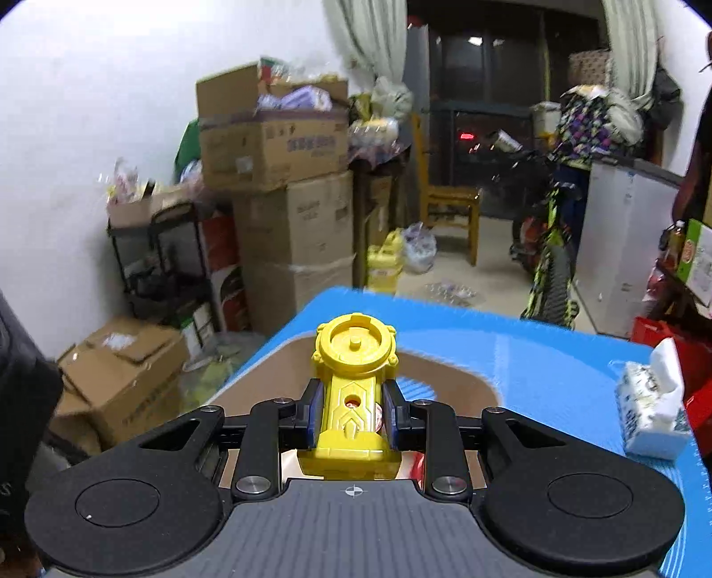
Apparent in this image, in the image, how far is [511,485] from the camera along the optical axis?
0.053 meters

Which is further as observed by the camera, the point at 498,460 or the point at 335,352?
the point at 335,352

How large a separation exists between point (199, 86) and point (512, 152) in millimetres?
1261

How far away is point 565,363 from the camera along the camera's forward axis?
1.451 ft

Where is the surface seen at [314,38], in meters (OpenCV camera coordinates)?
(-0.254, -1.761, 1.580)

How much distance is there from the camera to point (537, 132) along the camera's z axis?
2097mm

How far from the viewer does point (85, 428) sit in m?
0.681

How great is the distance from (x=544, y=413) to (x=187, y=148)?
1.443 meters

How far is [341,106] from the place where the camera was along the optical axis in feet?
3.497

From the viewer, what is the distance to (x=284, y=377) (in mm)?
313

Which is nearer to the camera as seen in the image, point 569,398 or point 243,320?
point 569,398

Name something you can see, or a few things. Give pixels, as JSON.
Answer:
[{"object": "white sheet protruding", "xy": [667, 371]}]

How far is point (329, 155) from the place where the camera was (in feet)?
3.444

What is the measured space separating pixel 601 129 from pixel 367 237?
1.555 meters

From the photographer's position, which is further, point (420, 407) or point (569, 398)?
point (569, 398)

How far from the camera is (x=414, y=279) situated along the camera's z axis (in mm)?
1807

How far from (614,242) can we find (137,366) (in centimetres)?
191.1

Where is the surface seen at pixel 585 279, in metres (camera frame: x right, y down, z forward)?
(1.289, -0.190, 1.523)
